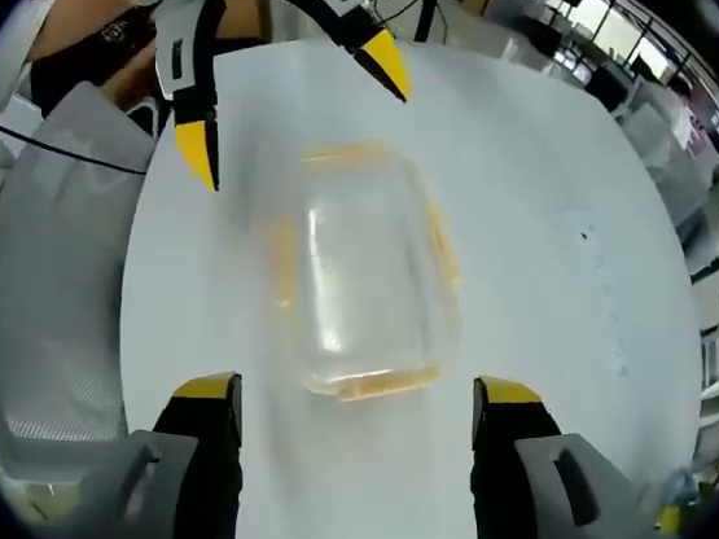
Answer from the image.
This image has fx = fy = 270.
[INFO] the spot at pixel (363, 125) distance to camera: 32.0 centimeters
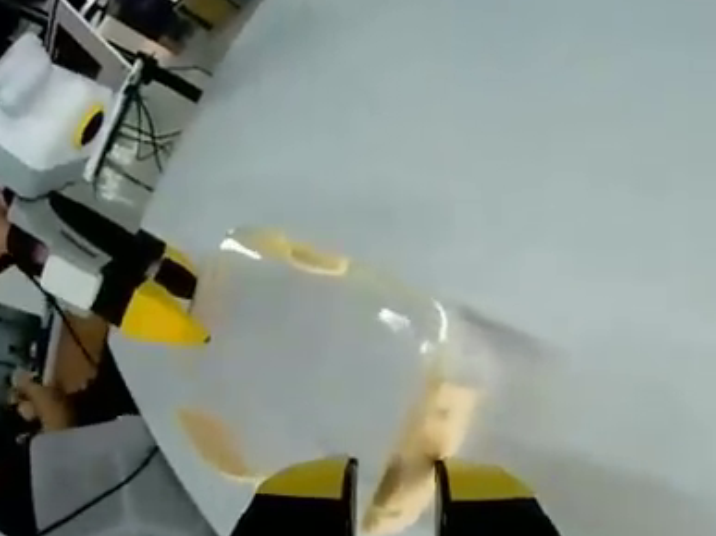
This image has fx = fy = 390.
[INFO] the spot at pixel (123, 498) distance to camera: 32.5 centimeters
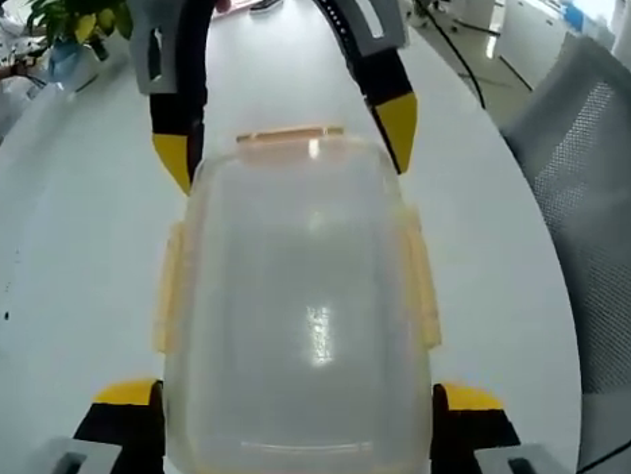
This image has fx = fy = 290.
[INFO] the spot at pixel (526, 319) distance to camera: 17.0 centimeters
